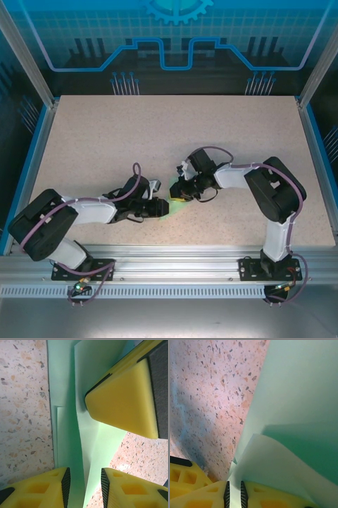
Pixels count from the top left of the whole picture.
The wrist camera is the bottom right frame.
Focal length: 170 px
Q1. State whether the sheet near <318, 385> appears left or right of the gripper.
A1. Hmm, right.

